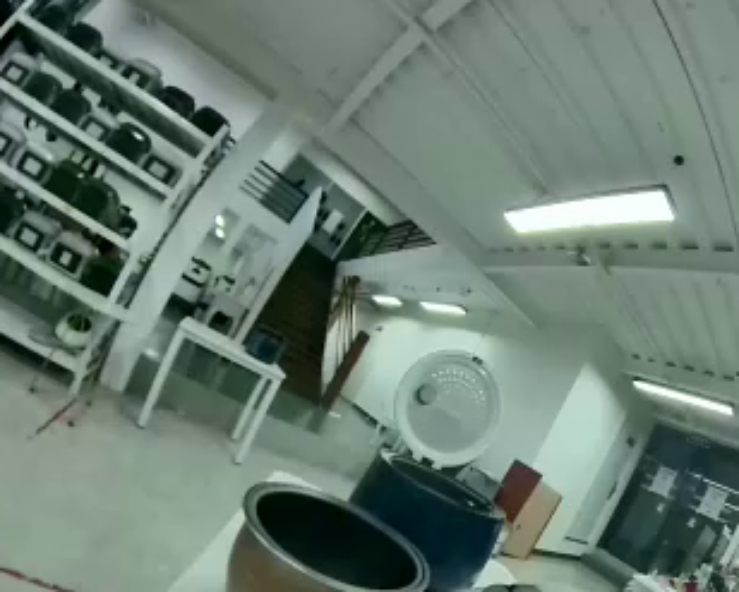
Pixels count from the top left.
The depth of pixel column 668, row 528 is 2.938 m.
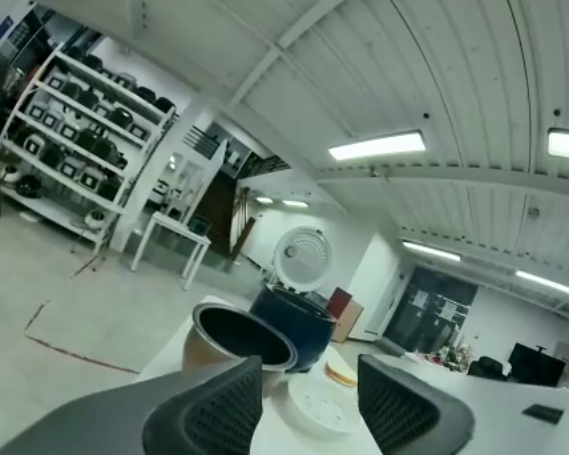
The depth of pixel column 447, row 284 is 3.870 m.
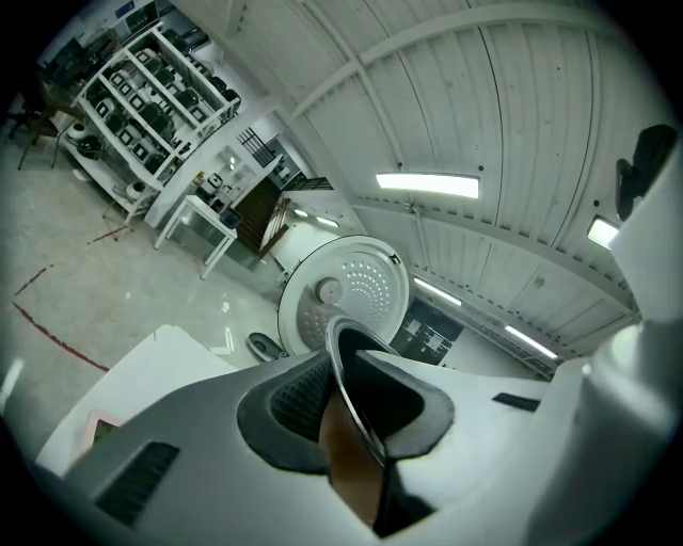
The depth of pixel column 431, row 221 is 2.081 m.
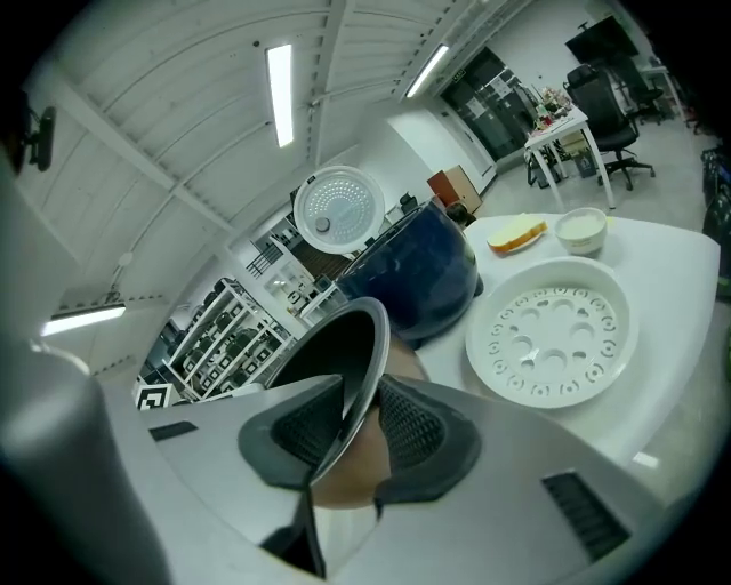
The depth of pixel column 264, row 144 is 1.758 m.
